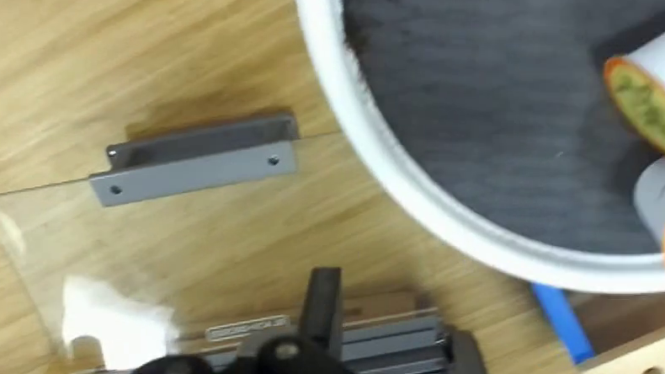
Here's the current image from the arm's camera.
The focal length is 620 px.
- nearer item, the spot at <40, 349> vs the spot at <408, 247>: spot at <408, 247>
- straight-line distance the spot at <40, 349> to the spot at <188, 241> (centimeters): 18.2
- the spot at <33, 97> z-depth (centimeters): 43.6
